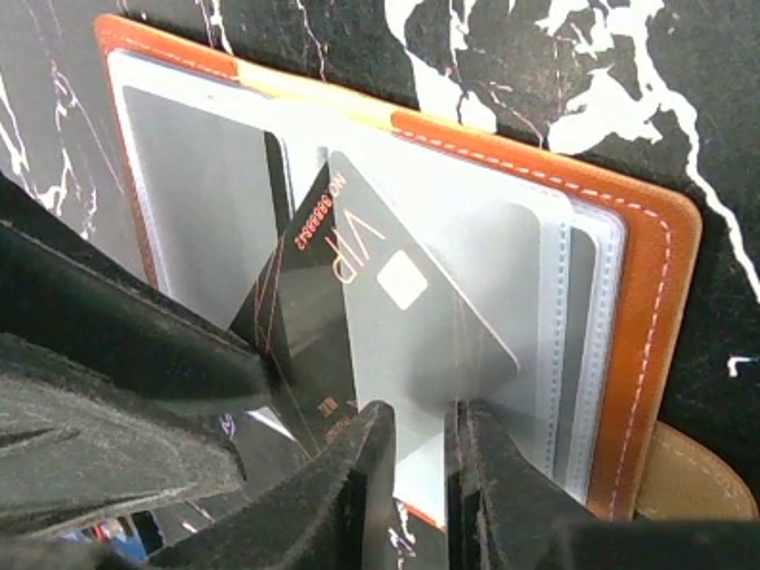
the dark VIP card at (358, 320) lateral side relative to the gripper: left
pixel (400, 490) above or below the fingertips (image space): below
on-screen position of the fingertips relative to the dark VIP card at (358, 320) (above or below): below
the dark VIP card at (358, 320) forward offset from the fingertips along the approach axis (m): 0.022
